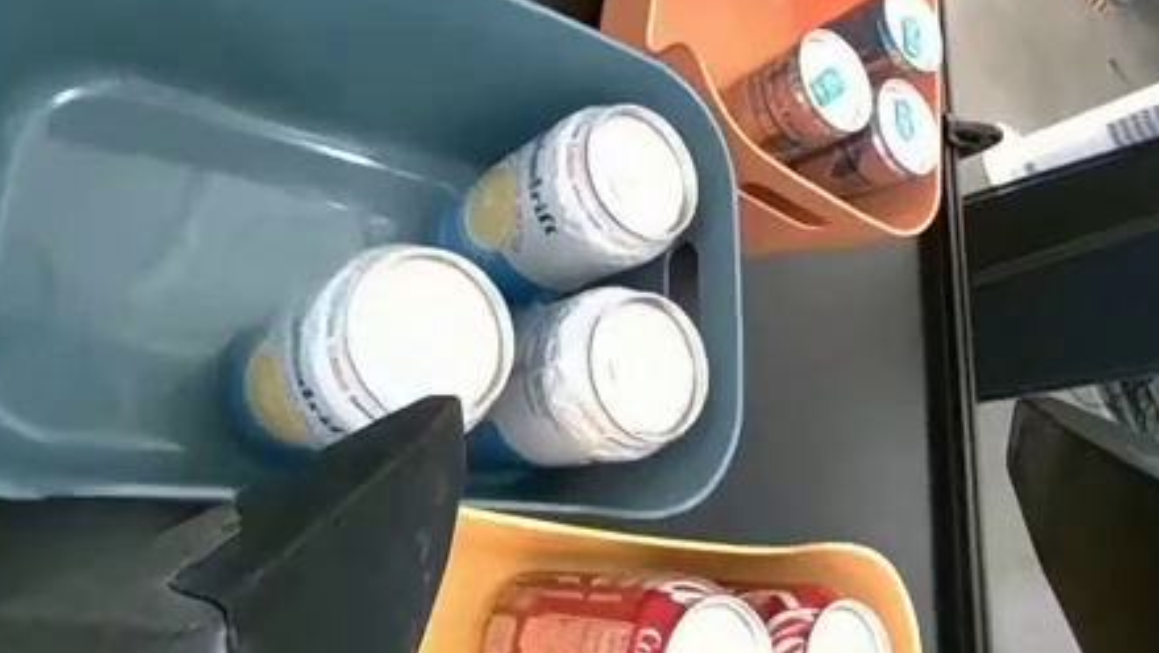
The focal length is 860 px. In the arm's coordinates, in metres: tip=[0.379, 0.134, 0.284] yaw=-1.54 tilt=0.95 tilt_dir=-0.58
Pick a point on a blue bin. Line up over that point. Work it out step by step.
Blue bin: at (38, 127)
Going straight down, the gripper lands at: (216, 547)
Offset right in the image ≈ -0.088 m
Offset up in the image ≈ 0.141 m
Image right, in the arm's axes = (cos(yaw), sin(yaw)) = (cos(-1.54), sin(-1.54)) = (0.031, -1.000)
Image up, in the arm's axes = (-sin(yaw), cos(yaw)) = (1.000, 0.031)
Move = offset right × image right + offset up × image up = -0.088 × (0.031, -1.000) + 0.141 × (1.000, 0.031) = (0.138, 0.092) m
Goal = tip + move = (0.379, 0.134) + (0.138, 0.092) = (0.517, 0.226) m
Distance to move = √(0.138² + 0.092²) = 0.166 m
Lined up before the move (within 0.02 m)? 0.166 ≥ 0.02, so no
